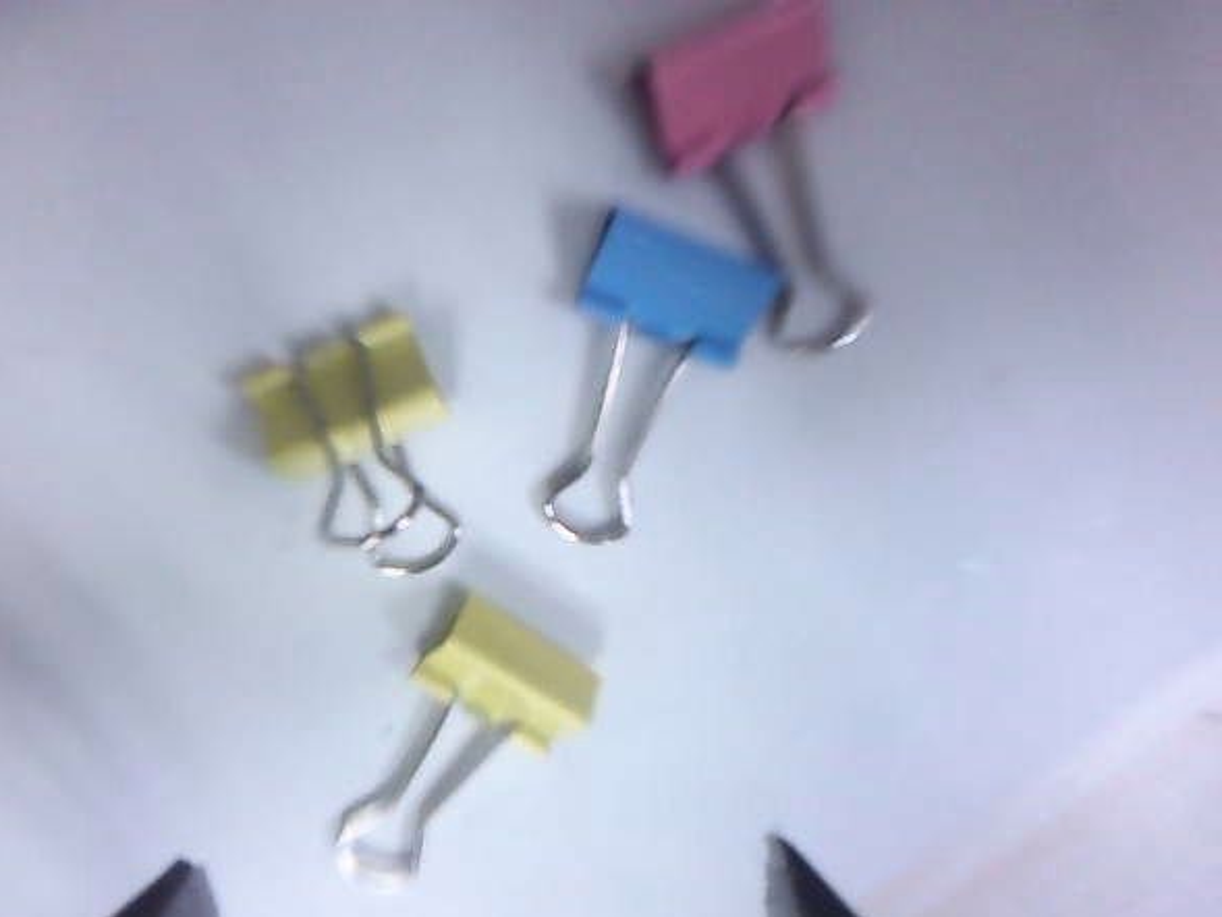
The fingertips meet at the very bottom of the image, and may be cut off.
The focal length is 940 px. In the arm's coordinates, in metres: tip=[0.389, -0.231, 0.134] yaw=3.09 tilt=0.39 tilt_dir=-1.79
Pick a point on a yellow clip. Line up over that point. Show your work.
Yellow clip: at (528, 693)
Going straight down, the gripper lands at: (492, 700)
Error right in the image ≈ 0.006 m
Error up in the image ≈ 0.001 m
Image right, in the arm's axes = (cos(yaw), sin(yaw)) = (cos(3.09), sin(3.09)) = (-0.999, 0.052)
Image up, in the arm's axes = (-sin(yaw), cos(yaw)) = (-0.052, -0.999)
Move = error right · image right + error up · image up = 0.006 · (-0.999, 0.052) + 0.001 · (-0.052, -0.999) = (-0.006, -0.001) m
Target = tip + move = (0.389, -0.231) + (-0.006, -0.001) = (0.383, -0.232) m
Length of the move = √((-0.006)² + (-0.001)²) = 0.006 m
Lined up before the move (within 0.02 m)? 0.006 < 0.02, so yes
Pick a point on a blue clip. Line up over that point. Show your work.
Blue clip: at (685, 291)
Going straight down, the gripper lands at: (492, 700)
Error right in the image ≈ 0.027 m
Error up in the image ≈ 0.063 m
Image right, in the arm's axes = (cos(yaw), sin(yaw)) = (cos(3.09), sin(3.09)) = (-0.999, 0.052)
Image up, in the arm's axes = (-sin(yaw), cos(yaw)) = (-0.052, -0.999)
Move = error right · image right + error up · image up = 0.027 · (-0.999, 0.052) + 0.063 · (-0.052, -0.999) = (-0.030, -0.062) m
Target = tip + move = (0.389, -0.231) + (-0.030, -0.062) = (0.359, -0.293) m
Length of the move = √((-0.030)² + (-0.062)²) = 0.069 m
Lined up before the move (within 0.02 m)? 0.069 ≥ 0.02, so no
